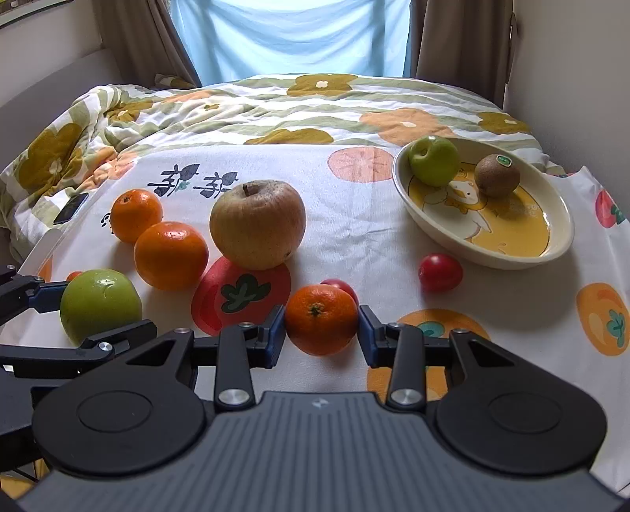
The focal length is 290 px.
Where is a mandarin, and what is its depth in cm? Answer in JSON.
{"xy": [321, 318], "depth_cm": 12.3}
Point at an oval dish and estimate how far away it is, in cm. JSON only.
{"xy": [559, 220], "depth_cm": 22.6}
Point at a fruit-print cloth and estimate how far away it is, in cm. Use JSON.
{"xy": [354, 220], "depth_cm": 26.7}
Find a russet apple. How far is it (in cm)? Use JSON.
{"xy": [258, 224], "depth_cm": 19.8}
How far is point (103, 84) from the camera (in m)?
1.07
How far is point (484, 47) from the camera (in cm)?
102.0
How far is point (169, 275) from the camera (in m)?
0.20
